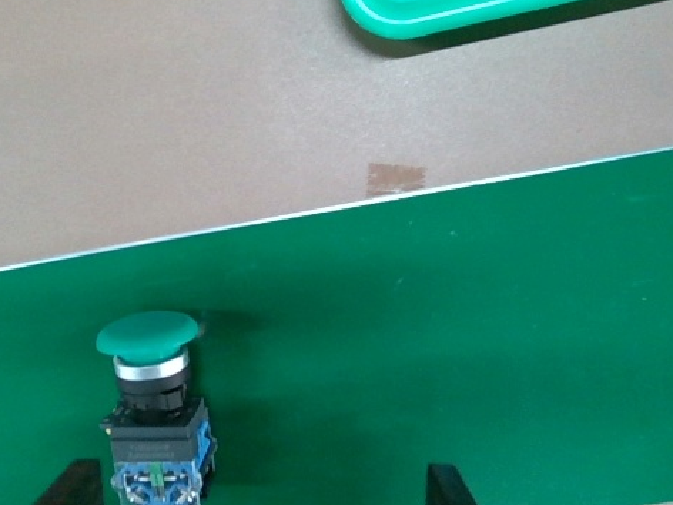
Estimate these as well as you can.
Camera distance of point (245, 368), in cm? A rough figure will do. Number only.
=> 23
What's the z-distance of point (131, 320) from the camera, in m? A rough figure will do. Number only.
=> 0.22
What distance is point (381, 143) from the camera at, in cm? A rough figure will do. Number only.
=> 29
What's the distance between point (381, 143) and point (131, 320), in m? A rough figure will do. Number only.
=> 0.15
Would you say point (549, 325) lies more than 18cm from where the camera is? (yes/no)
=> Yes
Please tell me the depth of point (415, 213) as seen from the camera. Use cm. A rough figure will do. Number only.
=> 22
